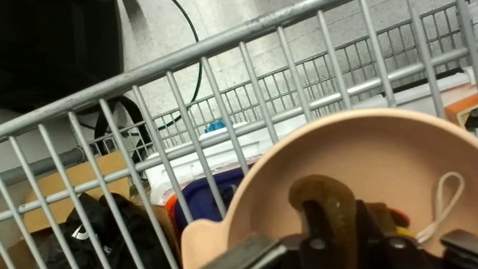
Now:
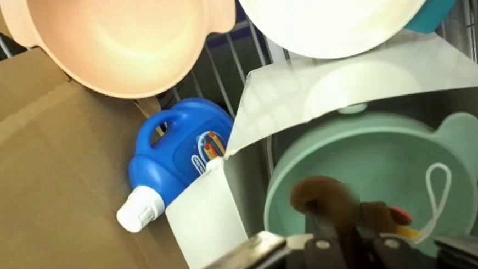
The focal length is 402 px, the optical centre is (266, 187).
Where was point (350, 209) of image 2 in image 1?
on the gripper
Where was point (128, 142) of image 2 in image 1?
out of view
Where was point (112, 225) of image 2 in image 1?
out of view
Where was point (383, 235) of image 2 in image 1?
on the gripper
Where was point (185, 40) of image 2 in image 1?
out of view
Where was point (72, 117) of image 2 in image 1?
out of view
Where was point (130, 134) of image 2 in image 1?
out of view
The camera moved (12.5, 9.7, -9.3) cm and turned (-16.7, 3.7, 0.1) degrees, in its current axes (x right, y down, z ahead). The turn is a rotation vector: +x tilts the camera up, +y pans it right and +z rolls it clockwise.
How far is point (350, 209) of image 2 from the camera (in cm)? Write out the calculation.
In image 1: it moves with the camera, so can't triangulate
Estimated depth ~ 15.8 cm
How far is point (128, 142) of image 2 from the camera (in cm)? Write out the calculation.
In image 1: out of view, so can't triangulate
Estimated depth ~ 31.0 cm
